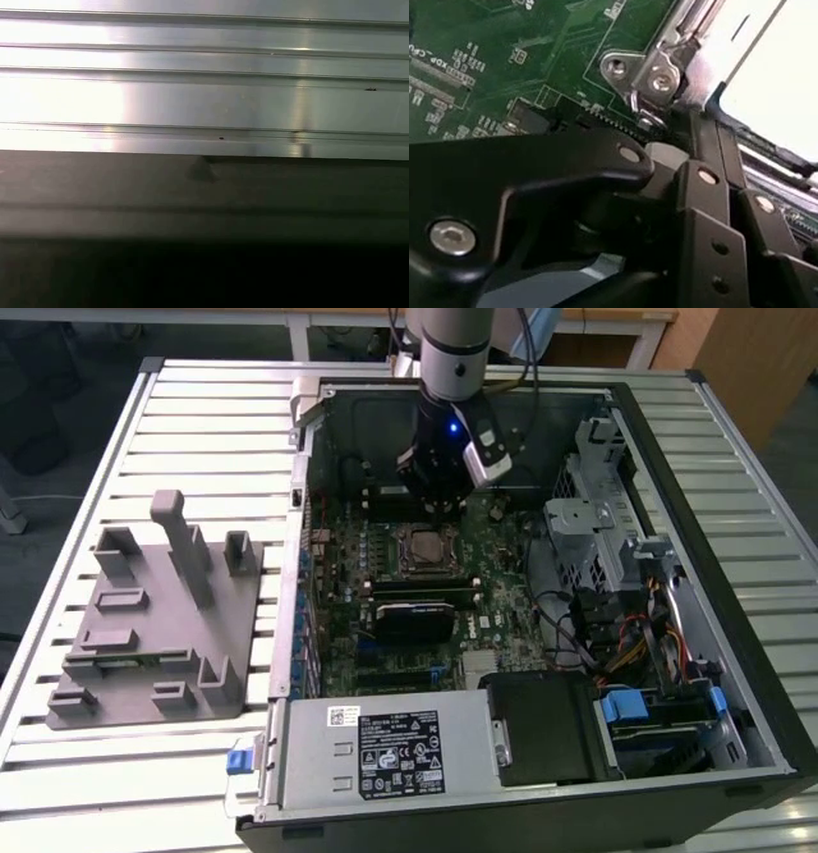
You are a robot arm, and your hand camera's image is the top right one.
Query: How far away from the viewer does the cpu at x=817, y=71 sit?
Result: Roughly 13.9 centimeters
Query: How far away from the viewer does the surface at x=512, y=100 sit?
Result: Roughly 15.9 centimeters
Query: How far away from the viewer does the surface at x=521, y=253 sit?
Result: Roughly 9.7 centimeters
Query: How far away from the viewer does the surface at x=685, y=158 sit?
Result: Roughly 13.0 centimeters
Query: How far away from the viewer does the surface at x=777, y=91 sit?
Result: Roughly 14.2 centimeters
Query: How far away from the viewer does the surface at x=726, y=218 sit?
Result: Roughly 10.3 centimeters
